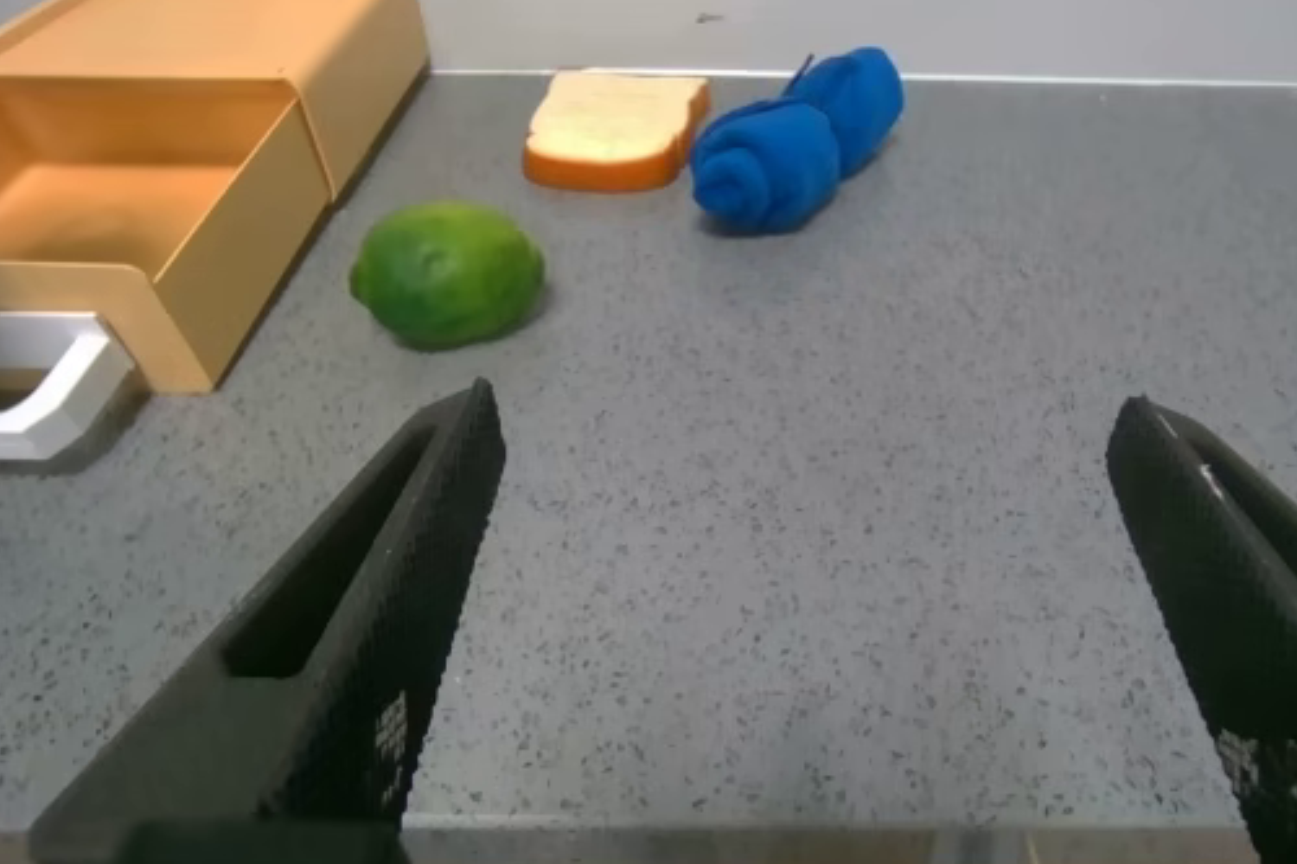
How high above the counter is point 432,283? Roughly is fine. 41 millimeters
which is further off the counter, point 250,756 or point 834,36 point 250,756
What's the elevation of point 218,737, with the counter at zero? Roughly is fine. 189 millimeters
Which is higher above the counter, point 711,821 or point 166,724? point 166,724
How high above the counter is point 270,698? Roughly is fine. 188 millimeters
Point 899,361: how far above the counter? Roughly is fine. 0 millimeters
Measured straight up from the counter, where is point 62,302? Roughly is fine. 47 millimeters
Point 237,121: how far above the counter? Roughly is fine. 50 millimeters
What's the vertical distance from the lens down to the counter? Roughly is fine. 252 millimeters
